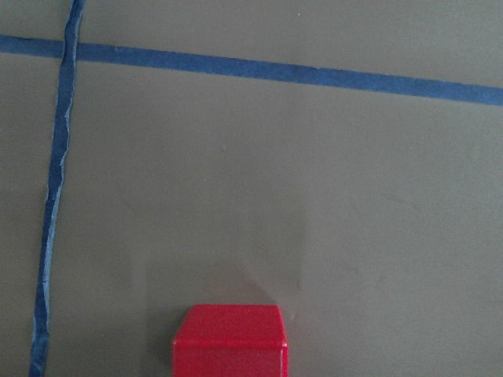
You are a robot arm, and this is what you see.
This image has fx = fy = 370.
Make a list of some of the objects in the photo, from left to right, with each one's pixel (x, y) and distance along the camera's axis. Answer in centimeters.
- blue tape: [66, 80]; 20.4 cm
- blue tape: [86, 52]; 20.4 cm
- red block: [211, 340]; 15.8 cm

